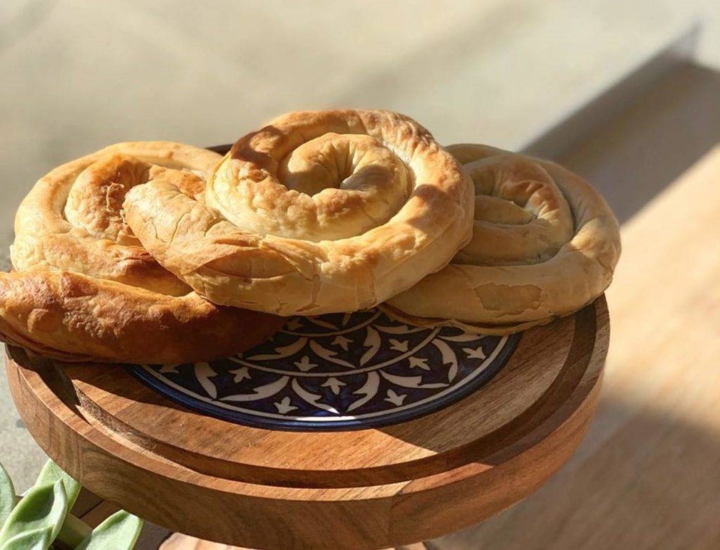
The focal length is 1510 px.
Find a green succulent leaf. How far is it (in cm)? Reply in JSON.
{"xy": [61, 475], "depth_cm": 77.1}
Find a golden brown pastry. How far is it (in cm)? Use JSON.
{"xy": [313, 214], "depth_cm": 69.0}
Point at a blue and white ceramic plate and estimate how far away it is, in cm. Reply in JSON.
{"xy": [335, 375], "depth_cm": 69.0}
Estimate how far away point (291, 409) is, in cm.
66.9
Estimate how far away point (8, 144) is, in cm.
103.0
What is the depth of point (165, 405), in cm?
66.7
